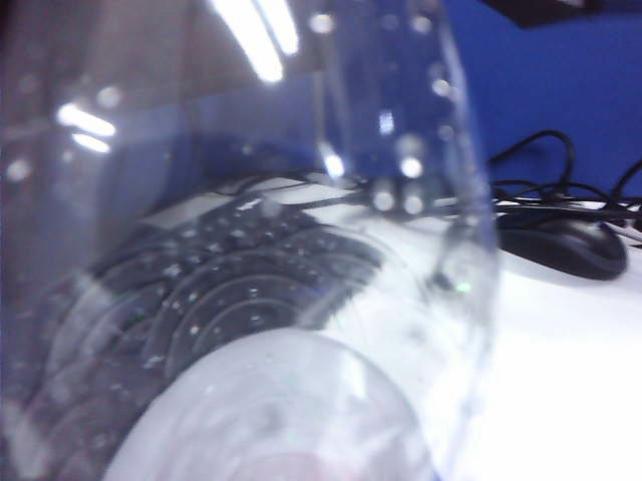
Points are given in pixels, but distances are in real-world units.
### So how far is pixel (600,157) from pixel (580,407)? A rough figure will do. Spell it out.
Fifteen inches

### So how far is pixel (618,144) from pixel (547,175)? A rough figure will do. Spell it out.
Three inches

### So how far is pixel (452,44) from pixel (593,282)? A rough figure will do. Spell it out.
Fourteen inches

